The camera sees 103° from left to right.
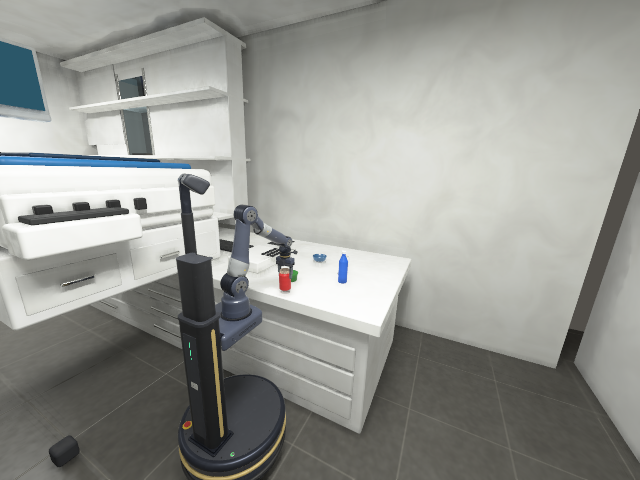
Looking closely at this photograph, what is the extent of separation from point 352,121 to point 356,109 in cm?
11.2

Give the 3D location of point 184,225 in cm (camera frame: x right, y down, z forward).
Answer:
(-63.0, -6.7, 119.2)

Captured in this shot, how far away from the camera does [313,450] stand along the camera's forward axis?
1536mm

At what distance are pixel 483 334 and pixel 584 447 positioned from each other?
0.943 metres

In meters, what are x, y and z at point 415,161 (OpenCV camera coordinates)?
(0.888, -0.730, 2.384)

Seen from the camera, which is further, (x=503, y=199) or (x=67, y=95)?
(x=67, y=95)

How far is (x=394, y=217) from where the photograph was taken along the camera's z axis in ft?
8.472

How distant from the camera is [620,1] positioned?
1.648 m

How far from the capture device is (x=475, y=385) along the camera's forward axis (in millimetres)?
2049

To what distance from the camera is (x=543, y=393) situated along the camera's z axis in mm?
1993

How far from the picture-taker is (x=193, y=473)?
125.3 centimetres

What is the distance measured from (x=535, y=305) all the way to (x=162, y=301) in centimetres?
328.2

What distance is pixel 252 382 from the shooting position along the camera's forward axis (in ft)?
5.554

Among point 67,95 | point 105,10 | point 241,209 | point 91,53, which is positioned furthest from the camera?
point 67,95

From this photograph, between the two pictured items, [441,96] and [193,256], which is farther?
[441,96]

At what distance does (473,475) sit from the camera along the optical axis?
143.4 centimetres

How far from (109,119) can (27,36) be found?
1.039 m

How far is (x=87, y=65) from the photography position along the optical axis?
3481 millimetres

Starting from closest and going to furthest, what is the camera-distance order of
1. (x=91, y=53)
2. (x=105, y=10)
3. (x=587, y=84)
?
1. (x=587, y=84)
2. (x=105, y=10)
3. (x=91, y=53)

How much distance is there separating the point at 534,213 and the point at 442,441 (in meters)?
1.833

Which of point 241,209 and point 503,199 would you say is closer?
point 241,209

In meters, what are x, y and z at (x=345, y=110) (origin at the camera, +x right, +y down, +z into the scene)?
(0.255, -1.294, 2.563)

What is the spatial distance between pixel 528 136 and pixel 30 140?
5822 mm
